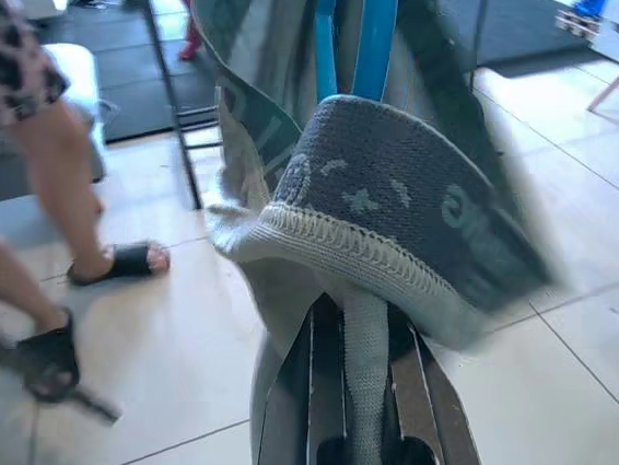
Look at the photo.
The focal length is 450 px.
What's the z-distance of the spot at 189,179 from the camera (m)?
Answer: ~1.317 meters
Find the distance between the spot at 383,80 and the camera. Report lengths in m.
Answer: ~0.093 meters
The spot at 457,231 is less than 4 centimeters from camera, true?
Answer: no
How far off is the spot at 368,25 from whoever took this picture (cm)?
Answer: ~9.3 centimeters
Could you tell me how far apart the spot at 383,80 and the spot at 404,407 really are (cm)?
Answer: ~6.4 centimeters
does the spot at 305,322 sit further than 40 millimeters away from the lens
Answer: yes
